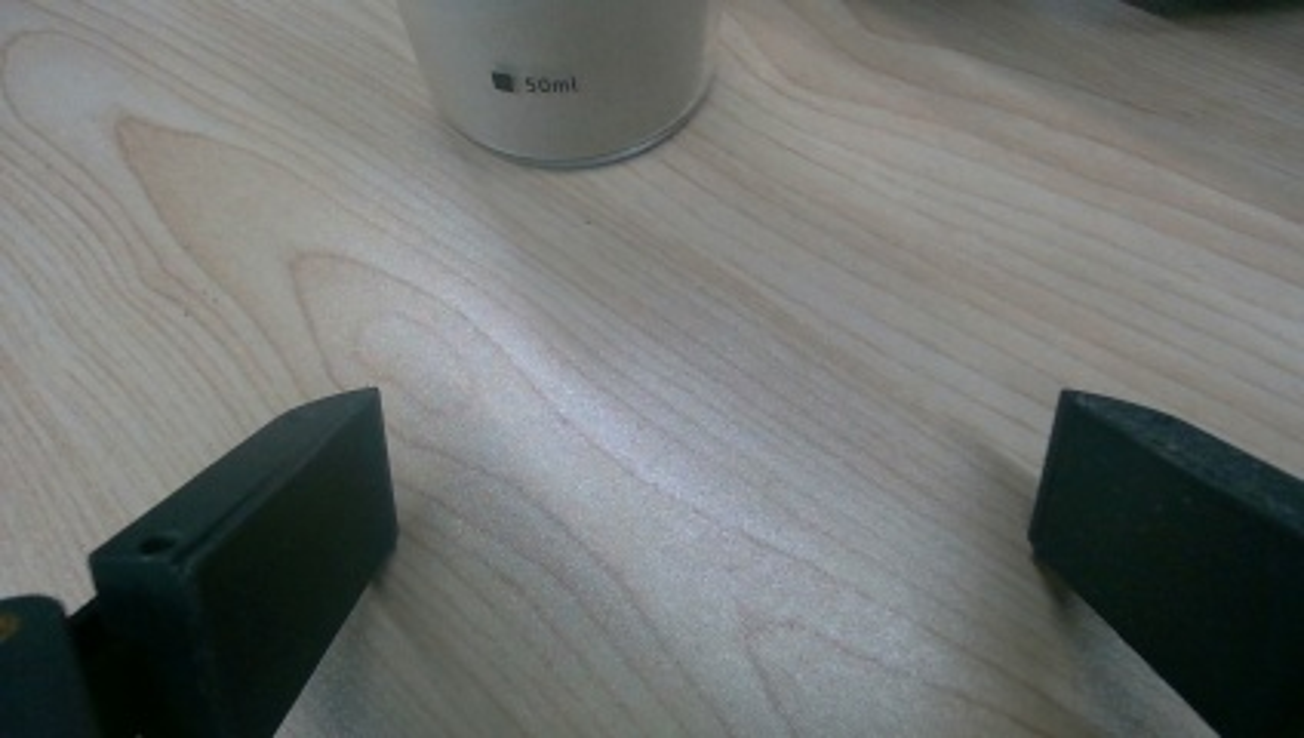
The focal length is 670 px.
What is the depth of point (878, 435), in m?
0.101
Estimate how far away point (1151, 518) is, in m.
0.066
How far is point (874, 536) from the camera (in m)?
0.094
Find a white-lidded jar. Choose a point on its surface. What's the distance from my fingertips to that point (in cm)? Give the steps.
Where the fingertips would meet: at (703, 408), depth: about 11.2 cm
White-lidded jar: at (567, 81), depth: about 11.1 cm
Forward = object depth - fingertip depth = 11.1 - 11.2 = -0.1 cm
Right of the fingertips: about -2.3 cm
Down from the fingertips: about -5.4 cm
Total distance = sqrt(forward^2 + right^2 + down^2) = sqrt((-0.1)^2 + (-2.3)^2 + (-5.4)^2) = 5.9 cm
